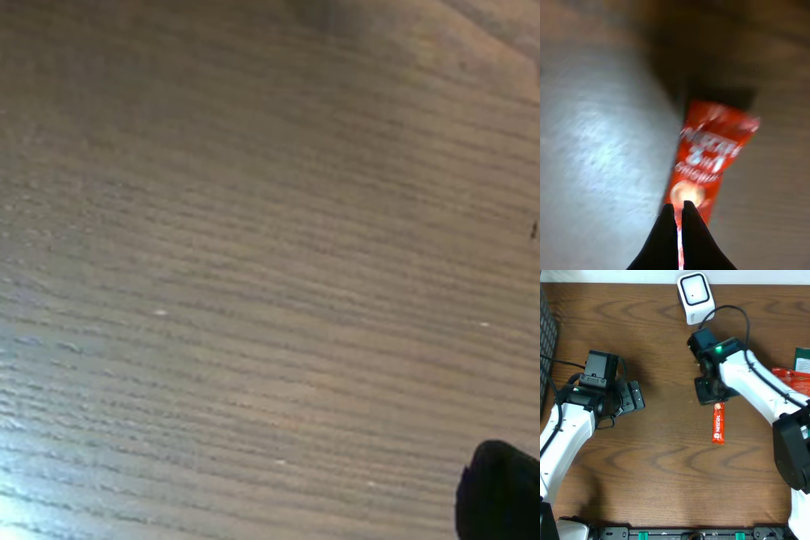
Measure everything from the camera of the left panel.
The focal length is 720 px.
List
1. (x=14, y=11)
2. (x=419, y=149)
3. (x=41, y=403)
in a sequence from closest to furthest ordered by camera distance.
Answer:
(x=14, y=11) → (x=41, y=403) → (x=419, y=149)

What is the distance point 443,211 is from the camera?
0.22 meters

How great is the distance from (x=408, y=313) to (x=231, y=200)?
6.5 centimetres

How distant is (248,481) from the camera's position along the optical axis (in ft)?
0.69

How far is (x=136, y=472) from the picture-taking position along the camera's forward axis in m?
0.20

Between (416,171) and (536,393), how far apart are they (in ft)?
0.28

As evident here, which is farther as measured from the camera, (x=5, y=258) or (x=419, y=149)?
(x=419, y=149)

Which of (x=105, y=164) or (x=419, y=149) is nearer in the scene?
(x=105, y=164)

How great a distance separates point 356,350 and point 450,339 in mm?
31

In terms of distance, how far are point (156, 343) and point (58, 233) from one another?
0.04 m

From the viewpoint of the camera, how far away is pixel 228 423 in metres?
0.21

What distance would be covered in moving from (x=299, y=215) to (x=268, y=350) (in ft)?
0.13

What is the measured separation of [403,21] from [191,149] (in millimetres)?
70

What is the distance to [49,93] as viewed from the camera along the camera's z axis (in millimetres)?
169

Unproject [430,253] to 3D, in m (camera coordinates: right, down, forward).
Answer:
(0.045, -0.005, 0.222)

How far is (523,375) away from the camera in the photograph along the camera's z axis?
24.4cm

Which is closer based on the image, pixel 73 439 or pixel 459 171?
pixel 73 439

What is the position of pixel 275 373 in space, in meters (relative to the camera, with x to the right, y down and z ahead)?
(0.000, 0.029, 0.209)

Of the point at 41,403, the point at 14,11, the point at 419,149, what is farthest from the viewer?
the point at 419,149

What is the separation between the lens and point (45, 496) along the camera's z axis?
0.19m

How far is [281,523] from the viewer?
0.22m

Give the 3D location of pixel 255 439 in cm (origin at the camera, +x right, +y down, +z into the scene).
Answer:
(-0.5, 4.8, 21.0)

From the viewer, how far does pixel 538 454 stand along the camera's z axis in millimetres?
252
